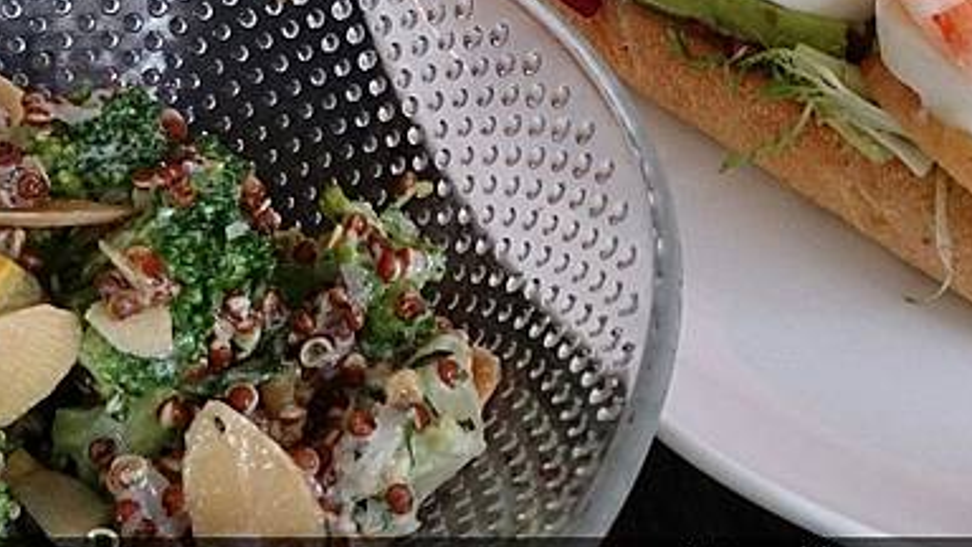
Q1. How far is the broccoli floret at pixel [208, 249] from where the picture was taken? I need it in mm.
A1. About 433mm.

